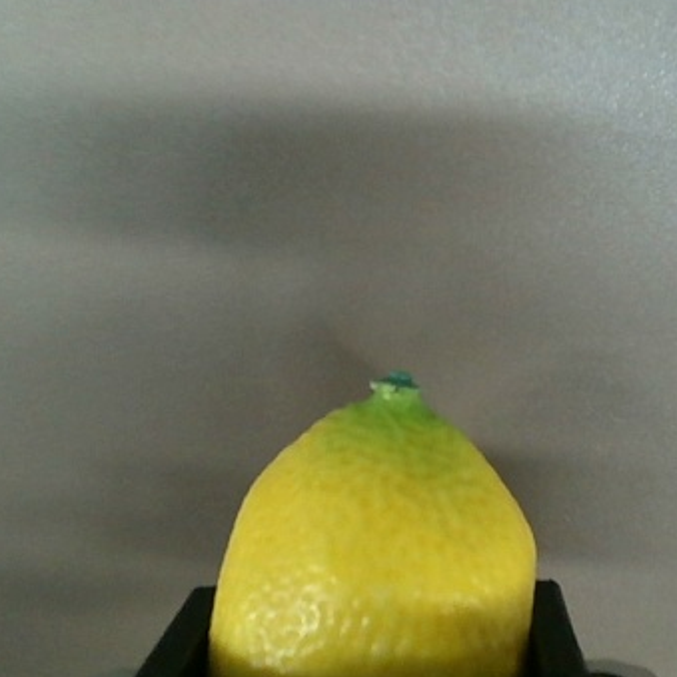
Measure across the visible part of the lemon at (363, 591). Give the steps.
Actual span ~ 5.2 cm
Edge pixels: (218, 591), (532, 591)
Span in pixels = 532 - 218 = 314 px
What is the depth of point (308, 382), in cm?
20.1
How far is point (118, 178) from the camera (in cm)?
19.2
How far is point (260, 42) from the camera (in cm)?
18.1
